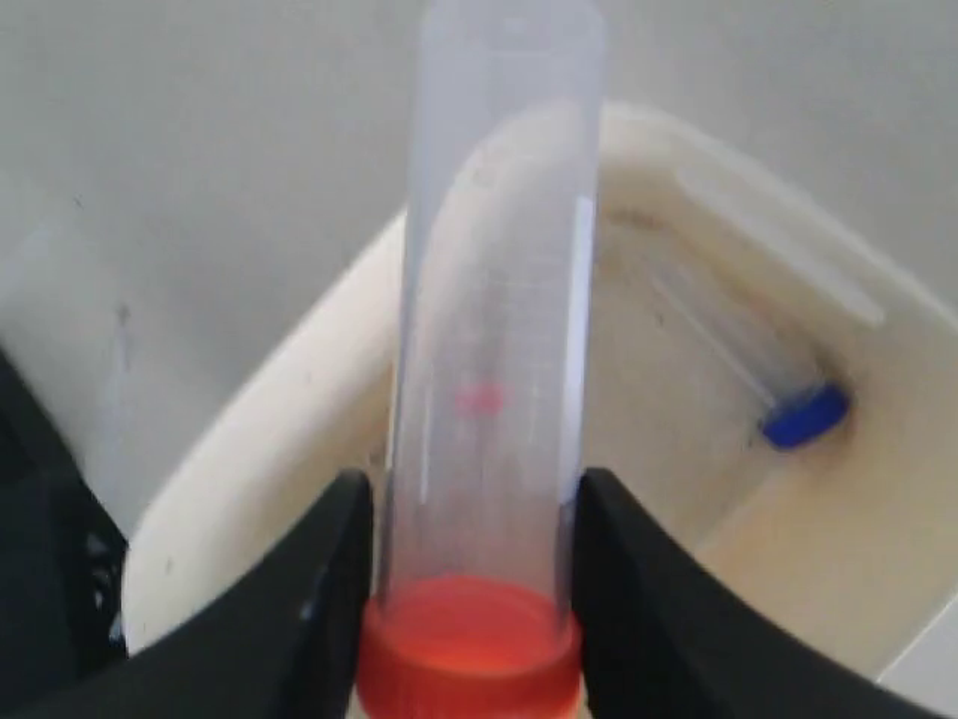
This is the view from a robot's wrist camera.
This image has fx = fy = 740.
Pushing the orange cap near x=457, y=647 to the blue cap near x=800, y=420 moves it, in depth from the camera, farther
If the orange cap near x=457, y=647 were picked up and set down at the blue cap near x=800, y=420, it would have traveled across the image to the right.
